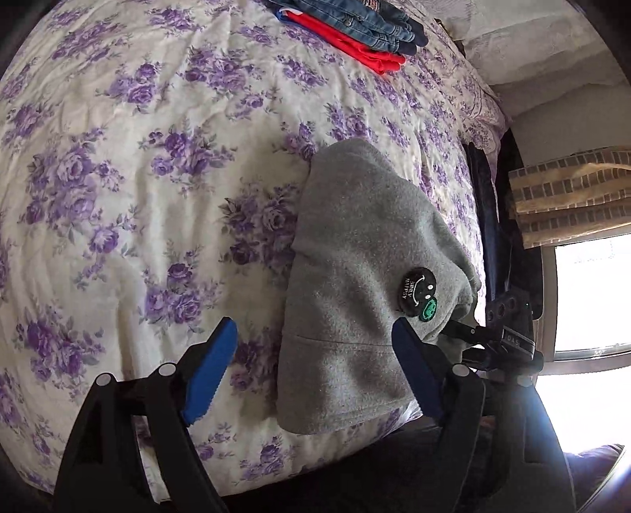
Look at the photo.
The camera is separated from the spot at (126, 210) by 11.1 centimetres.
The spot at (271, 276) lies at roughly 17.2 centimetres from the camera.
In this photo, of the spot at (293, 90) and the spot at (342, 316), the one closer to the camera is the spot at (342, 316).
